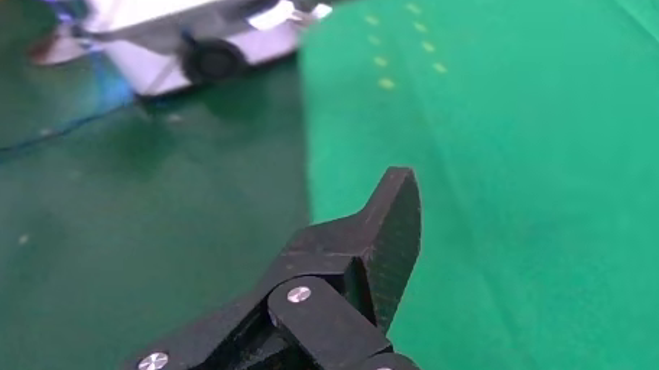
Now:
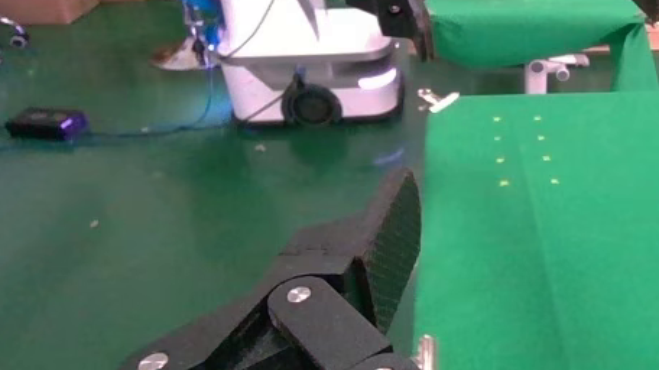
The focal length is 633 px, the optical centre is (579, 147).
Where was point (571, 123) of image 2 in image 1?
[451, 3]
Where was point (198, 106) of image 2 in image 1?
[94, 92]
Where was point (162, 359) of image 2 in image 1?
on the gripper
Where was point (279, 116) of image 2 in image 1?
[183, 81]
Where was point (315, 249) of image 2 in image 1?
on the gripper
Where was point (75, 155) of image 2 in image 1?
out of view
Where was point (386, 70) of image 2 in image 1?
[276, 3]
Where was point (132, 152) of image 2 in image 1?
[41, 158]
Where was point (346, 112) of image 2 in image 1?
[251, 58]
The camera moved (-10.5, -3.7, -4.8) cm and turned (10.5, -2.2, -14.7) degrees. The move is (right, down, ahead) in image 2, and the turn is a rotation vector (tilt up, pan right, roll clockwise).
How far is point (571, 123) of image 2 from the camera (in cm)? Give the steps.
In image 1: (451, 3)
Lens distortion: small
Corrected for the turn = (451, 3) rotated by (-10.5, 2.2, 14.7) degrees = (504, 97)
Shift in x = 504 - 571 = -67 px
Pixels from centre = 504 - 579 = -75 px
Depth = (focal length × move right - pixels from centre × move ahead) / shift = (633 × (-10.5) - (-75) × (-4.8)) / (-67) = (-6646.5 - 360) / (-67) = -7006.5 / (-67) = 104.6 cm
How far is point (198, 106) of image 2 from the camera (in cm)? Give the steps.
In image 1: (94, 92)
Lens distortion: too large to triangulate
Depth ≈ 198.9 cm
